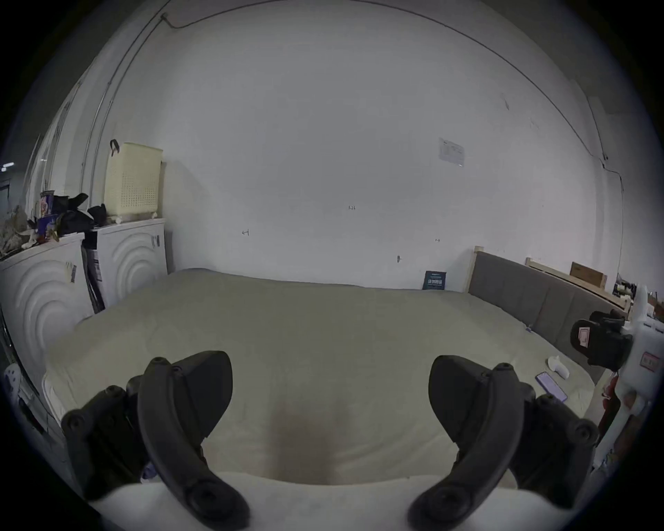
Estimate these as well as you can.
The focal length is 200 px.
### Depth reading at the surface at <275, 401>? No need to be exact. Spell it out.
thirty-five centimetres

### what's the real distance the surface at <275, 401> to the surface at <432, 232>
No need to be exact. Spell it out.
one hundred twenty-five centimetres

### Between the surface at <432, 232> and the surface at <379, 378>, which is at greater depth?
the surface at <432, 232>

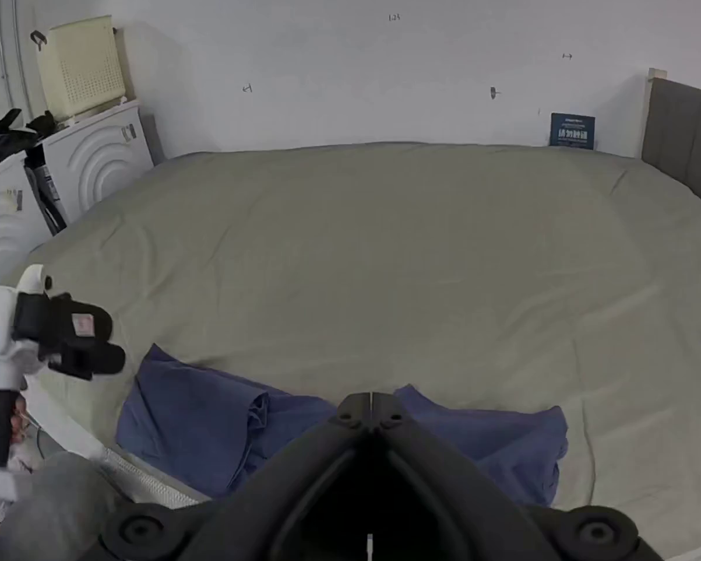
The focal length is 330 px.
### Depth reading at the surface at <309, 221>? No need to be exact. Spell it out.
sixty-seven centimetres

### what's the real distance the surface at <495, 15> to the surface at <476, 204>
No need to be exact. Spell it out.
seventy-six centimetres

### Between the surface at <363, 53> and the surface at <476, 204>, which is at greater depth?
the surface at <363, 53>

